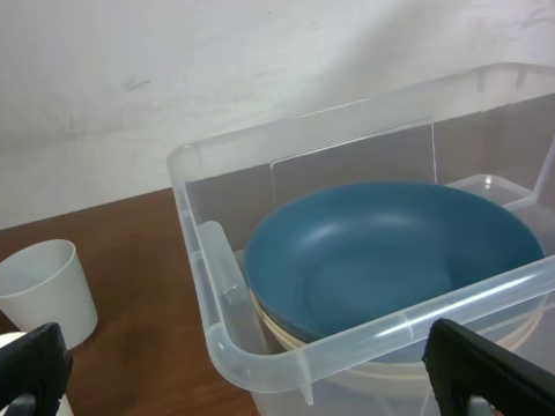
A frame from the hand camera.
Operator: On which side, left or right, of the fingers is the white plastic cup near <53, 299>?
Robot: left
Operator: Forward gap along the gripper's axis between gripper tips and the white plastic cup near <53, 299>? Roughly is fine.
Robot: 17 centimetres
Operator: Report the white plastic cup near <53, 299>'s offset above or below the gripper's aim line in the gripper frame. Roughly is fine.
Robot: down by 13 centimetres
